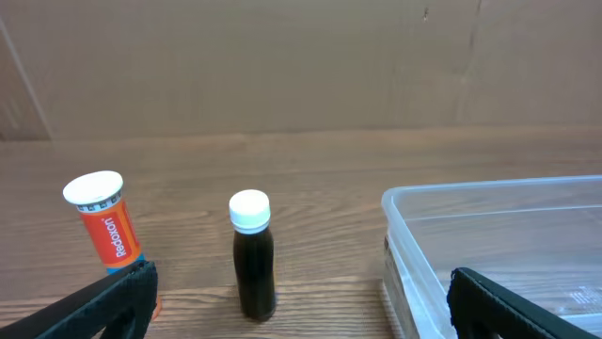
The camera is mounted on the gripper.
Side of the container seen at (513,229) with respect to the end effector: left or right?
right

What's the depth to the container seen at (513,229)?
approx. 29.7 cm

